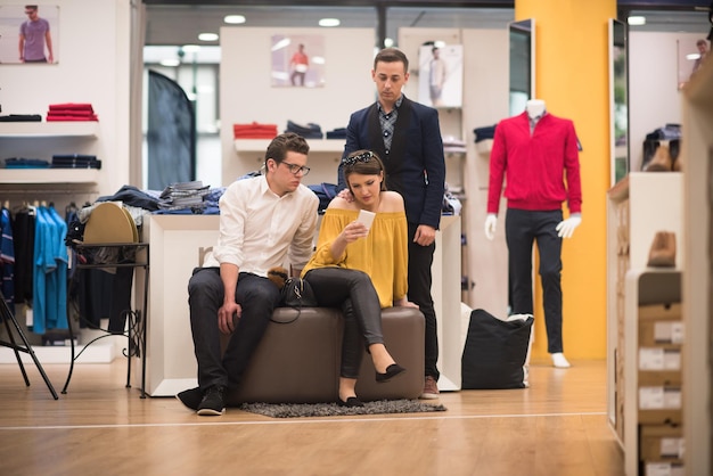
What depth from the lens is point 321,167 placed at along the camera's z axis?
8453 millimetres

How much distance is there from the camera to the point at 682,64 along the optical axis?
844cm

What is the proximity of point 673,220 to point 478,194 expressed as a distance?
218 inches

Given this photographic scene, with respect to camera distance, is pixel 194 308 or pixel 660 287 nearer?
pixel 660 287

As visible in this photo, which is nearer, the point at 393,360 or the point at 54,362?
the point at 393,360

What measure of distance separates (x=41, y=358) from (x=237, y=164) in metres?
2.18

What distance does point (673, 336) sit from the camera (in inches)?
103

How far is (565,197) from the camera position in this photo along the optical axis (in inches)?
259

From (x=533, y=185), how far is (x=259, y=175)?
2.17 metres

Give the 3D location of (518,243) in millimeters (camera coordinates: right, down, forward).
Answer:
(972, 31, 6574)

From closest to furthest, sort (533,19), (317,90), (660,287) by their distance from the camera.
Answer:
(660,287) < (533,19) < (317,90)

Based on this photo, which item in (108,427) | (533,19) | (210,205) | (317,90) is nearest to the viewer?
(108,427)

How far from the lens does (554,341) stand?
646 centimetres

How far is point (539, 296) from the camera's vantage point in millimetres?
6980

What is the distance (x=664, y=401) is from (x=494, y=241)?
18.9 feet

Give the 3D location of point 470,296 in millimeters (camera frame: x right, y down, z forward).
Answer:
(868, 445, 8320)

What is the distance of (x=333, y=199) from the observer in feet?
15.0

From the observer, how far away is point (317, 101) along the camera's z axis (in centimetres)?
841

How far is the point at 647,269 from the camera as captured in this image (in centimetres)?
275

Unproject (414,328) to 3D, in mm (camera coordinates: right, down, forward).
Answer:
(237, 373, 4523)

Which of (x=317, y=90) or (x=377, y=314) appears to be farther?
(x=317, y=90)

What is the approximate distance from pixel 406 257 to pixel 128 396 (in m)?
1.43

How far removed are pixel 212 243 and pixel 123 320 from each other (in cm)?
62
